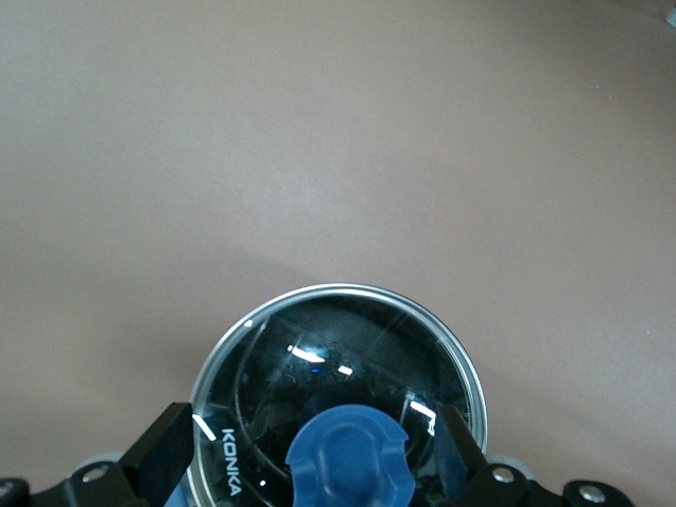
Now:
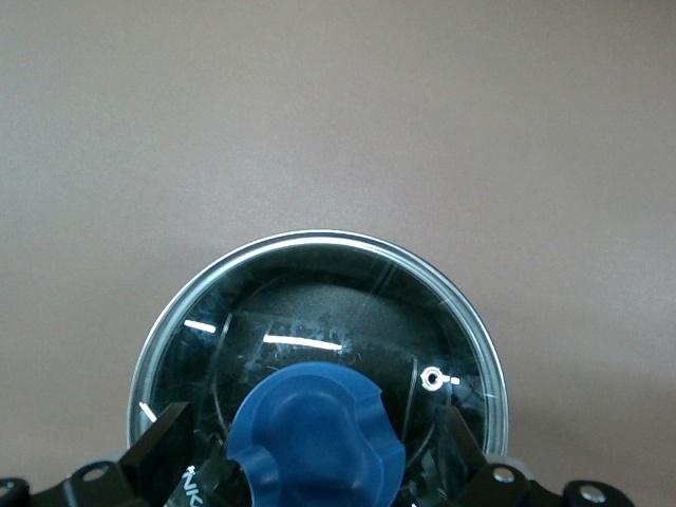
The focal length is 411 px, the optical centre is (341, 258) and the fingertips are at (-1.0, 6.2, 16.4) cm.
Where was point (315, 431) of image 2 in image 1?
[350, 455]
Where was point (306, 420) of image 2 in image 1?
[345, 446]
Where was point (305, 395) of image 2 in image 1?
[347, 427]
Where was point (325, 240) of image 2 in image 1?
[367, 293]
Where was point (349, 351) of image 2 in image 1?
[361, 376]
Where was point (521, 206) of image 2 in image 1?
[523, 286]
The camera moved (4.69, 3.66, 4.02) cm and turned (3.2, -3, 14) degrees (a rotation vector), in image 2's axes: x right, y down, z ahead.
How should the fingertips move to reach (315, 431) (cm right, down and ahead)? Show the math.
In image 1: (350, 455)
Lens distortion: small
Without the rotation = (350, 455) rotated by (-3.2, 3, -14) degrees = (424, 474)
Disparity in x = 424 - 315 = 109 px
Pixels from centre = 424 - 341 = 83 px
Depth = (focal length * move right - pixels from centre * move ahead) / disparity = (411 * 4.69 - 83 * 4.02) / 109 = (1927.59 - 333.66) / 109 = 1593.93 / 109 = 14.6 cm
Right of the camera = (x - centre x) * depth / focal length = (315 - 341) * 14.6 / 411 = -0.9 cm
Down from the camera = (y - centre y) * depth / focal length = (431 - 258) * 14.6 / 411 = 6.1 cm
From the fingertips = (right, down, depth) - fingertips = (-0.9, 6.1, 14.6) - (-1.0, 6.2, 16.4) = (0.1, -0.1, -1.8) cm
Is that point where the fingertips would close? yes
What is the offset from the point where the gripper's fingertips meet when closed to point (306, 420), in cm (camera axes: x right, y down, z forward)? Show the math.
In image 1: (345, 446)
Lens distortion: small
Without the rotation = (345, 446) rotated by (-3.2, 3, -14) degrees = (416, 466)
Disparity in x = 416 - 306 = 110 px
Pixels from centre = 416 - 341 = 75 px
Depth = (focal length * move right - pixels from centre * move ahead) / disparity = (411 * 4.69 - 75 * 4.02) / 110 = (1927.59 - 301.5) / 110 = 1626.09 / 110 = 14.8 cm
Right of the camera = (x - centre x) * depth / focal length = (306 - 341) * 14.8 / 411 = -1.3 cm
Down from the camera = (y - centre y) * depth / focal length = (420 - 258) * 14.8 / 411 = 5.8 cm
From the fingertips = (right, down, depth) - fingertips = (-1.3, 5.8, 14.8) - (-1.0, 6.2, 16.4) = (-0.3, -0.4, -1.6) cm
Is that point where the fingertips would close? yes
